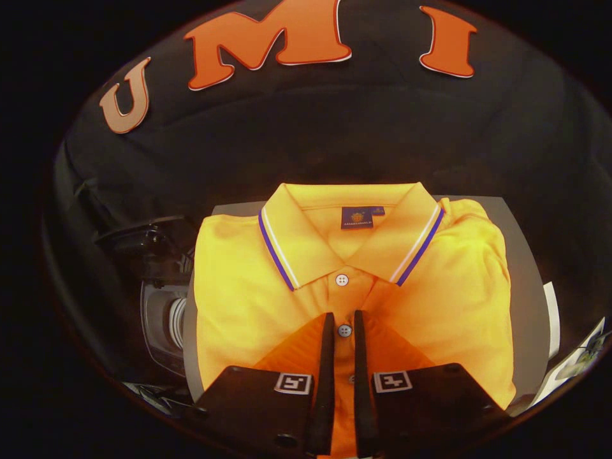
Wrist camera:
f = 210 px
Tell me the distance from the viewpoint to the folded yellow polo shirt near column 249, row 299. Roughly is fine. Approximately 16 centimetres.
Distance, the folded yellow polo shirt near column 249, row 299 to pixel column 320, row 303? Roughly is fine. Approximately 6 centimetres.
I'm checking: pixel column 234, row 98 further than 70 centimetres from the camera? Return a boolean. False
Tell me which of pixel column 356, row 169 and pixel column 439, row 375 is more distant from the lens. Pixel column 356, row 169.
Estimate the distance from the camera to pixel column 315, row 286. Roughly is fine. Approximately 16 centimetres.
